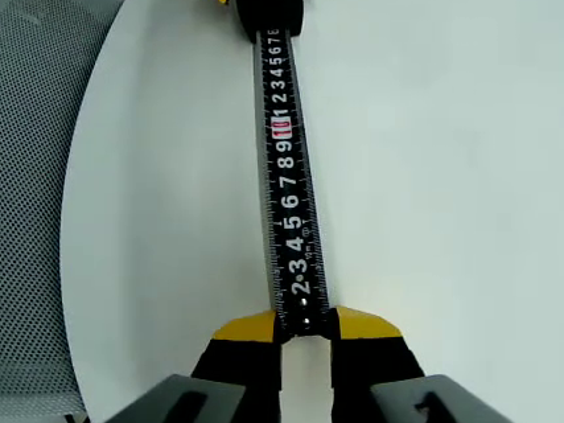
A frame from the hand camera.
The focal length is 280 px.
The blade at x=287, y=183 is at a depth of 13.4 centimetres.
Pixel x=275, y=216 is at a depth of 13.0 centimetres.
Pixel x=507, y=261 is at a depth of 12.1 centimetres.
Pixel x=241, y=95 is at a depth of 16.4 centimetres.
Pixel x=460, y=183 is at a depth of 13.4 centimetres.
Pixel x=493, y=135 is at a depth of 13.6 centimetres.
